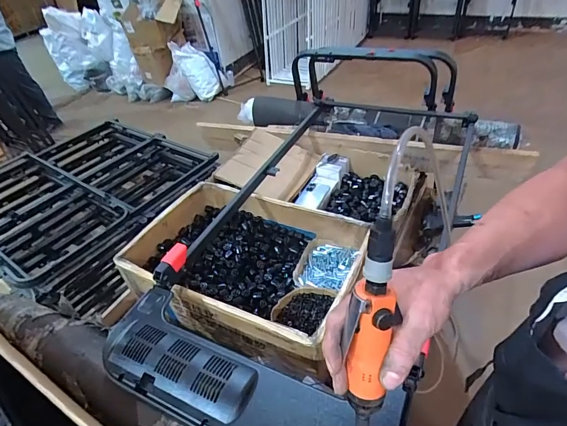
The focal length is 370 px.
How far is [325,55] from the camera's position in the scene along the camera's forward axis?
1229 mm

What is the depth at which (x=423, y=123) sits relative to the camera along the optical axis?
1.139 m

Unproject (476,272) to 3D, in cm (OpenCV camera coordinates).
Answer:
(20.0, 6.1, 38.3)

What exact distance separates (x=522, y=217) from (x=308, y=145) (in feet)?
2.907

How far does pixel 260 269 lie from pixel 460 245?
59.9 cm

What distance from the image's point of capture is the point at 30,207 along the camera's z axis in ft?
6.603

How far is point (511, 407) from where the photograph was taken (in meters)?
0.362

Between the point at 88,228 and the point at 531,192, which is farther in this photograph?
the point at 88,228

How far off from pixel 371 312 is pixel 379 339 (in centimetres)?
3.1

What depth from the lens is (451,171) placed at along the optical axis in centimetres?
114.3

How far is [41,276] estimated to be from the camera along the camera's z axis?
4.736ft

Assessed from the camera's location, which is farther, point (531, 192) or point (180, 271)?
point (180, 271)

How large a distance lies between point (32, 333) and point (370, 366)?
0.676 metres

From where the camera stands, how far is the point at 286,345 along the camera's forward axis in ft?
2.230

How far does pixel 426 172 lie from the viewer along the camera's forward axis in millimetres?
1208

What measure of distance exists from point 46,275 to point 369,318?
151.9 centimetres

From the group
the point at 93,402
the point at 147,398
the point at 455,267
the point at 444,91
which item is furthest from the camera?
the point at 444,91

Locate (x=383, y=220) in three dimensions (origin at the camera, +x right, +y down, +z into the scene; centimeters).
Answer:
(8.3, 0.6, 30.7)

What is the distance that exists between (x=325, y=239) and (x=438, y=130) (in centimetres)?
50.3

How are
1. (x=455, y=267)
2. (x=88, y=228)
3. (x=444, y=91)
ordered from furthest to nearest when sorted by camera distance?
1. (x=88, y=228)
2. (x=444, y=91)
3. (x=455, y=267)

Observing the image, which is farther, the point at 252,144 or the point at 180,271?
the point at 252,144

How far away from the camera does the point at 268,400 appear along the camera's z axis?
1.716 feet

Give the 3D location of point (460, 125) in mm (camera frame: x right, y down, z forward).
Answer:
(521, -258, 1095)
